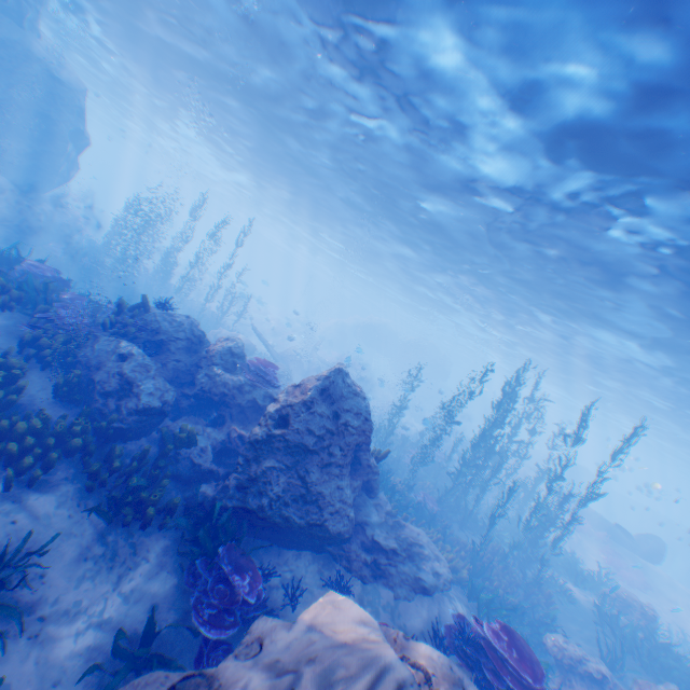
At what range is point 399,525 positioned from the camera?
995 cm

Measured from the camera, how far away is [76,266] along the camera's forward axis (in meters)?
20.3

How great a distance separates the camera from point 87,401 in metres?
7.89

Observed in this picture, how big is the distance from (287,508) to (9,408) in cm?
575

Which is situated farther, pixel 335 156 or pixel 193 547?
pixel 335 156

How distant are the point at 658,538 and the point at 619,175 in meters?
26.2

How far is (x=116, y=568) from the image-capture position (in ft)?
19.7

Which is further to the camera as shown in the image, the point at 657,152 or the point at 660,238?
the point at 660,238

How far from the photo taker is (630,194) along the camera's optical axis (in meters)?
9.46

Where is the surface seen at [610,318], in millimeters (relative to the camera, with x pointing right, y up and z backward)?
(13168, 1309, -17094)

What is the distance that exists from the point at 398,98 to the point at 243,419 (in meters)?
11.1

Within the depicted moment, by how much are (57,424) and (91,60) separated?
31245mm

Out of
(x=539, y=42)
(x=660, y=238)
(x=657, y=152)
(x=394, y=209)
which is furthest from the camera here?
(x=394, y=209)

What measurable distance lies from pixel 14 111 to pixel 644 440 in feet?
212

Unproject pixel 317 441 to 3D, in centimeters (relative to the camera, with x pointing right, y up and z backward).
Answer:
(-60, -209, -748)

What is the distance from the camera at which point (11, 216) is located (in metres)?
17.4

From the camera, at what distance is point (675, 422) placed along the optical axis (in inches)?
1097

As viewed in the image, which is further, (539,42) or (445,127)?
(445,127)

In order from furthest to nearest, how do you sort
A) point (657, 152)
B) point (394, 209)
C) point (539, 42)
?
point (394, 209), point (657, 152), point (539, 42)

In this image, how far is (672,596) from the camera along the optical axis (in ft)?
70.9

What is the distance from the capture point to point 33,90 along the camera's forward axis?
1731cm

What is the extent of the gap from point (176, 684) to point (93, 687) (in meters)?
2.35

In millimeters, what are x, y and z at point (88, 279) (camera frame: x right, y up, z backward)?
(-14554, 3707, -19609)
